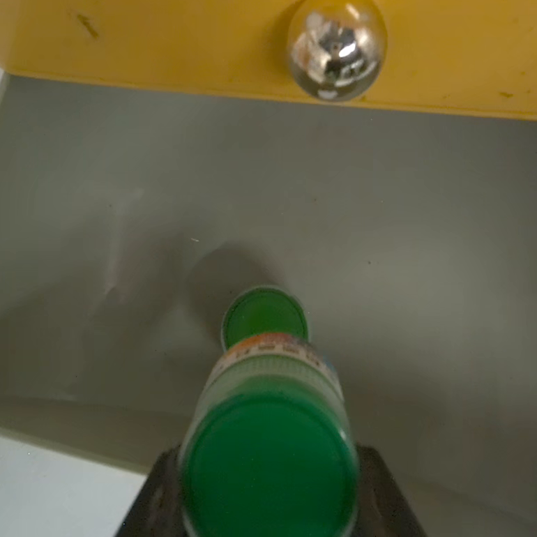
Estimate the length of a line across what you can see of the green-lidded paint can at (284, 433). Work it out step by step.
Actual size ~ 2.9 cm
Edge pixels: (187, 433), (350, 433)
Size in the image = 350 - 187 = 163 px
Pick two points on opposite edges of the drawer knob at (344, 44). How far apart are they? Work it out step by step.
Actual size ~ 2.1 cm
Edge pixels: (287, 44), (386, 44)
Size in the image = 386 - 287 = 99 px
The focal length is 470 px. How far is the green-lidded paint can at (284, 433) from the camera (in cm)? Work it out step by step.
Depth = focal length * actual size / size in the image = 470 * 2.9 / 163 = 8.4 cm
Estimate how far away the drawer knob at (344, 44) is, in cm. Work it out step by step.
Depth = focal length * actual size / size in the image = 470 * 2.1 / 99 = 10.0 cm
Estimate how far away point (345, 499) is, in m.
0.082
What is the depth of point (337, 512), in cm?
8.2
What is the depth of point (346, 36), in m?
0.098
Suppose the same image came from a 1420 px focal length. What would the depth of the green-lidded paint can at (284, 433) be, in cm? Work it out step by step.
Depth = focal length * actual size / size in the image = 1420 * 2.9 / 163 = 25.3 cm
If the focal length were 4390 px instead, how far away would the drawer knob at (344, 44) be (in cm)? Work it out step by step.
Depth = focal length * actual size / size in the image = 4390 * 2.1 / 99 = 93.1 cm
